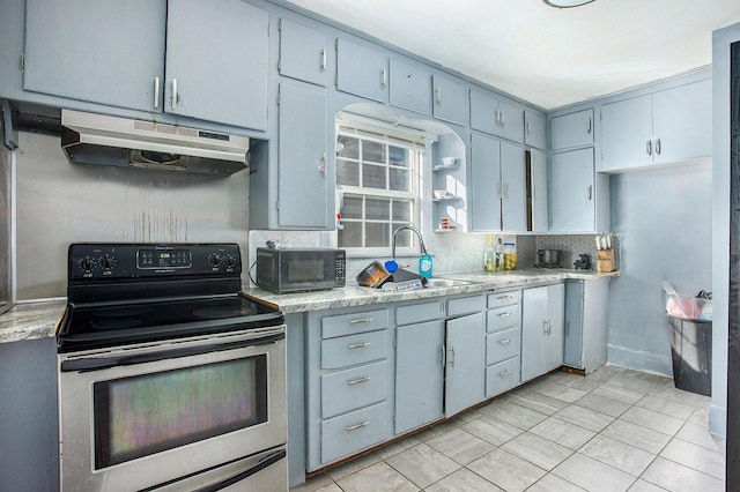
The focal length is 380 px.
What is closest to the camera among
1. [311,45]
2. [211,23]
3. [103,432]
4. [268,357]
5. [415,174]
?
[103,432]

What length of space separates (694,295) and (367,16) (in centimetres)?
359

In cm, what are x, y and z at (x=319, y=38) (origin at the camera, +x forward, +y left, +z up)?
(231, 30, 125)

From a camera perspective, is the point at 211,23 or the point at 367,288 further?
the point at 367,288

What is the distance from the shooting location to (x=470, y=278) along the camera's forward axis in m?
3.07

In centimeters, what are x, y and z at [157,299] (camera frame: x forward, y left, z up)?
(184, 102, -26)

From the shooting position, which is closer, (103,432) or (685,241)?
(103,432)

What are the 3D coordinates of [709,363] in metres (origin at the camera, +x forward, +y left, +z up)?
(3.04, -2.69, -0.93)

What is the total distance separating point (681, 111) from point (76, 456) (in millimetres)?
4450

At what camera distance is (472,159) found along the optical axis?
329 centimetres

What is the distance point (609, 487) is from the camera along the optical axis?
1919 mm

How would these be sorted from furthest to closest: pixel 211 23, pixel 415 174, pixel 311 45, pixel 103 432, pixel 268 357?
pixel 415 174, pixel 311 45, pixel 211 23, pixel 268 357, pixel 103 432

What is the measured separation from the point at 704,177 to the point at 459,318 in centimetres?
264

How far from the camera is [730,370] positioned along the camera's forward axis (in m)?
0.92

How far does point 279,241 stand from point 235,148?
0.71 meters

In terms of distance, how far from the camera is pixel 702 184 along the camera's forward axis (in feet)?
11.0

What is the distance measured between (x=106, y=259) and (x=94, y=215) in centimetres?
31

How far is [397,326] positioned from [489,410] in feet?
3.81

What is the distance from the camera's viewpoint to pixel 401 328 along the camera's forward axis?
2.27 m

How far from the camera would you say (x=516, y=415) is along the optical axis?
8.95 ft

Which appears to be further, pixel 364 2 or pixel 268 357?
pixel 364 2

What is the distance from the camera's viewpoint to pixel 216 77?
1938mm

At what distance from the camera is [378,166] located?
3113mm
